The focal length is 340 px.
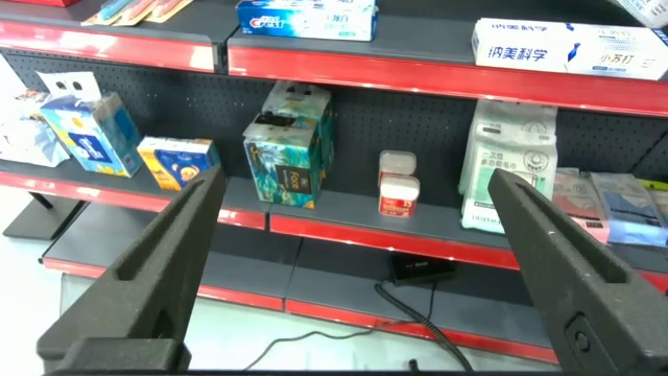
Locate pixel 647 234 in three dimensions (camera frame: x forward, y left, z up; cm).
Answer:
(70.1, -65.5, -8.5)

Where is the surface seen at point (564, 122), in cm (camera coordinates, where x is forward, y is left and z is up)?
(76.7, -52.6, 16.2)

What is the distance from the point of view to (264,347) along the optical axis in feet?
3.147

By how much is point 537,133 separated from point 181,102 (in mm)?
866

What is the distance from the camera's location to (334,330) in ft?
3.218

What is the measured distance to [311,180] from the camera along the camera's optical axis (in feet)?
2.262

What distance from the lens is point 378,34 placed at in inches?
19.33

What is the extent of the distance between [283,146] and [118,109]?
1.343 feet

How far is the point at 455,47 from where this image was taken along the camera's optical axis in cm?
46.0

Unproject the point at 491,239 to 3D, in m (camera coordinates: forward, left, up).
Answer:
(0.703, -0.327, -0.096)

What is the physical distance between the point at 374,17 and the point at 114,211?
3.477 ft

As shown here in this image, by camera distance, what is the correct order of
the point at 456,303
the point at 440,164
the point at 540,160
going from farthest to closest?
the point at 456,303, the point at 440,164, the point at 540,160

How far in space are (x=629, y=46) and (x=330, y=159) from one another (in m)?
0.564

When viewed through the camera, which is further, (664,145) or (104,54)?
(664,145)

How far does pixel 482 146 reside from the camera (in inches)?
28.20

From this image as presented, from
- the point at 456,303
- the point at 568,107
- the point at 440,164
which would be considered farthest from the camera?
the point at 456,303

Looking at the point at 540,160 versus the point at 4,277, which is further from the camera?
the point at 4,277

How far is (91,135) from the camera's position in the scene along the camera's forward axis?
717 mm

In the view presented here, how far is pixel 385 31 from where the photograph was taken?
0.496 metres

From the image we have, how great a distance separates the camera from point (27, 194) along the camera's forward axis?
1.273 metres

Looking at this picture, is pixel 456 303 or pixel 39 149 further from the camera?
pixel 456 303

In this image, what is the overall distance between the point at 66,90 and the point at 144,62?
338 mm

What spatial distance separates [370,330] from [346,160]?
50.3cm
